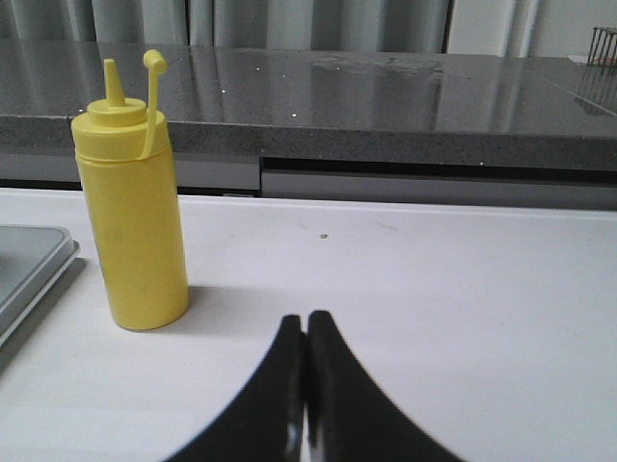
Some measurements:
Which way is the bottle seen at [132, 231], left or right of the gripper jaws?
Answer: Left
how far is the bottle in front of gripper along the direction its pointing
Answer: Roughly 208 millimetres
